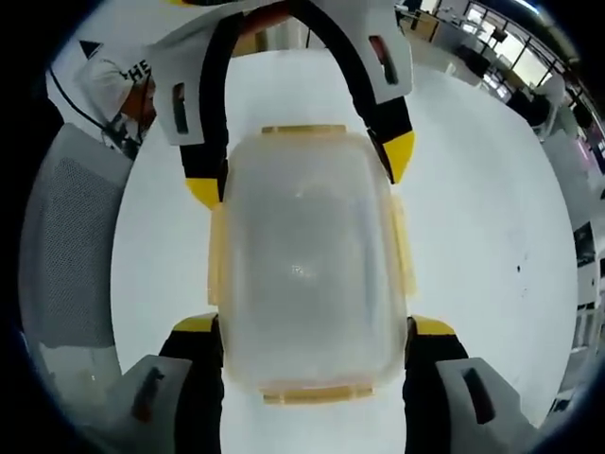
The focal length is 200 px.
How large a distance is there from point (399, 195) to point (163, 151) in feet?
1.066

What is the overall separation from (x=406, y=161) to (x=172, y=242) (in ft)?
0.746

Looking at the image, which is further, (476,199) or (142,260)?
(476,199)

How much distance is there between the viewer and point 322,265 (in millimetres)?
143

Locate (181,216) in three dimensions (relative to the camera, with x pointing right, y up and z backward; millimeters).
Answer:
(-143, 16, -191)

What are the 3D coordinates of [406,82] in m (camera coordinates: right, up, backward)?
(0.044, 0.067, -0.065)

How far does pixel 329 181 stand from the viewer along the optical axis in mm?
158

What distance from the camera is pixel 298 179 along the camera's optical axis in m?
0.157

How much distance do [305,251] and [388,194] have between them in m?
0.083

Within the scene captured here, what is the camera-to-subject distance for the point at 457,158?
224 millimetres

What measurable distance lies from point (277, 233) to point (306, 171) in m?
0.055

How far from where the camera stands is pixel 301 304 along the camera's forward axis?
134 mm

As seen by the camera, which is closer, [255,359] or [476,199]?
[255,359]

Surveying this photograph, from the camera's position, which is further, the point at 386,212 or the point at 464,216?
the point at 464,216

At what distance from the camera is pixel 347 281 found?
5.52 inches

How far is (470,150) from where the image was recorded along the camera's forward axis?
0.233m

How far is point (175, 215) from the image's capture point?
191mm

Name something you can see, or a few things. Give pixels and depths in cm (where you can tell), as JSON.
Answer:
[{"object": "chair", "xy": [66, 246]}, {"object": "container", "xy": [302, 265], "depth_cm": 14.2}]
